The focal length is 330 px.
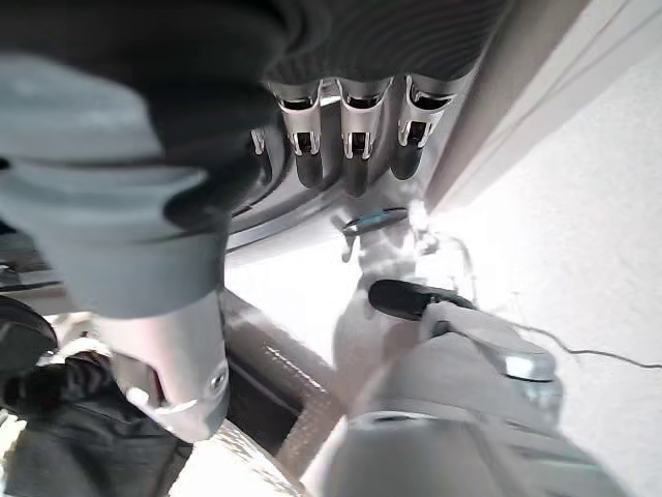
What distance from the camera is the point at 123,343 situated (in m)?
0.070

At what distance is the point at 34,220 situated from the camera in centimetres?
5.5

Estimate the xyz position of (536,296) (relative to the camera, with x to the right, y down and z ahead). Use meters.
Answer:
(0.405, 0.059, 0.601)

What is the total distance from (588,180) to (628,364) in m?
0.336

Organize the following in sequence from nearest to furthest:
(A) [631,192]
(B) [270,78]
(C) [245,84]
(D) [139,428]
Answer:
(C) [245,84], (B) [270,78], (D) [139,428], (A) [631,192]

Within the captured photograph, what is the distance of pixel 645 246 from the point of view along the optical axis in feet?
1.876

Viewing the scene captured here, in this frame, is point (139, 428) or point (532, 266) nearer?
point (139, 428)

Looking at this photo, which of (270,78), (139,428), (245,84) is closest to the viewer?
(245,84)

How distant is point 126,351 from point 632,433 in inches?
33.20

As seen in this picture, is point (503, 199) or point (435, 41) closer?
point (435, 41)

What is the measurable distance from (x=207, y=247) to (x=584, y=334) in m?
0.739

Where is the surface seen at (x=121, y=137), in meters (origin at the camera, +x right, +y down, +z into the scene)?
(-0.029, -0.019, 0.049)

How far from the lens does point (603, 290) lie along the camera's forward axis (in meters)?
0.583

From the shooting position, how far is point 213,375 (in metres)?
0.083

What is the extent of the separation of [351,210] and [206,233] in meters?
0.609

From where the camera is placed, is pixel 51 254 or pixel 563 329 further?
pixel 563 329

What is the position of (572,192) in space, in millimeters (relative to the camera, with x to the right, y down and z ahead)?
(464, -130, 590)

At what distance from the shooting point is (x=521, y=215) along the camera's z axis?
0.603 metres

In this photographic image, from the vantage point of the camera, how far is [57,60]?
41 millimetres

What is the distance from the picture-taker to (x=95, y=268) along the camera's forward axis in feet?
0.201

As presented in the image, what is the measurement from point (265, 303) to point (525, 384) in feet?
1.672

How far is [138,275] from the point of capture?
62 millimetres

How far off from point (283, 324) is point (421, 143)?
0.567m
